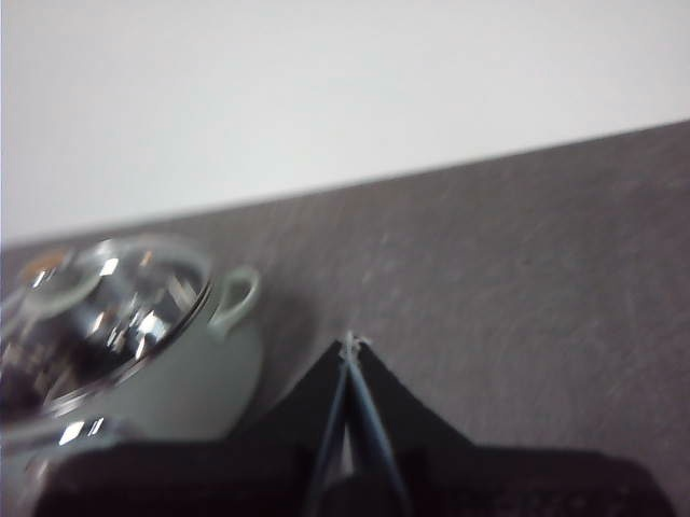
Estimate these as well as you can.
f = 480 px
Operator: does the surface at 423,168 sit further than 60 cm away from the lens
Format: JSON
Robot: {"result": true}
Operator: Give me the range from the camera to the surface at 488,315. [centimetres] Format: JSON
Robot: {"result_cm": 48.8}
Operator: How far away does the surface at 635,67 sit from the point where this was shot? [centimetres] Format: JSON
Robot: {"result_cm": 64.9}
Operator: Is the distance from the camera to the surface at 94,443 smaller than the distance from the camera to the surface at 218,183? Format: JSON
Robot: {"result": true}
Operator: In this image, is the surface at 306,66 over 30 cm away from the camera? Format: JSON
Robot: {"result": true}
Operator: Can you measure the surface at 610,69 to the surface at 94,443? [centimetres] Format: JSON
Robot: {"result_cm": 72.3}
